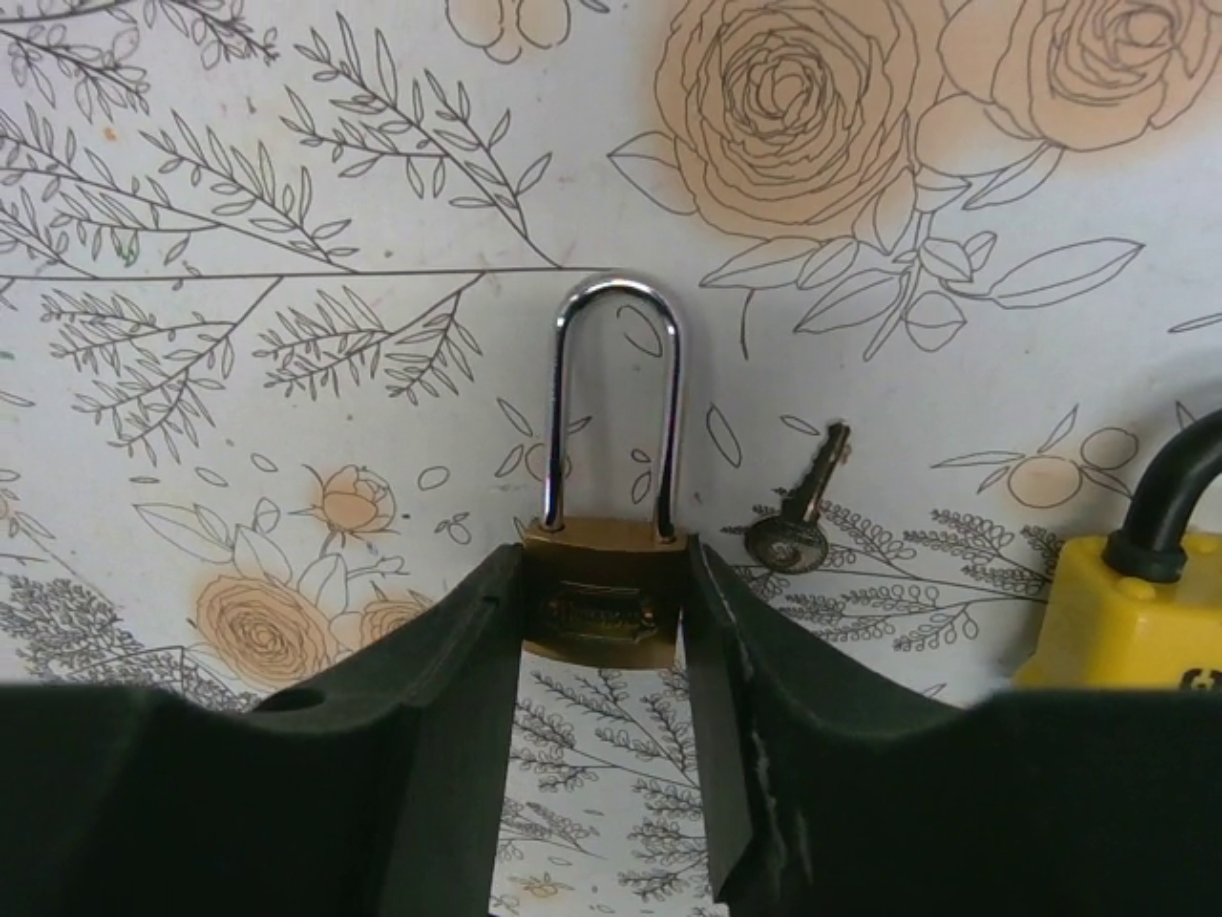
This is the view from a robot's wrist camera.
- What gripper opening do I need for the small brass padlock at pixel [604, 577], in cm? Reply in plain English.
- That'd be about 2.5 centimeters.
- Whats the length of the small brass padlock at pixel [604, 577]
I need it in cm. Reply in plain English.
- 7.5 centimeters, roughly.
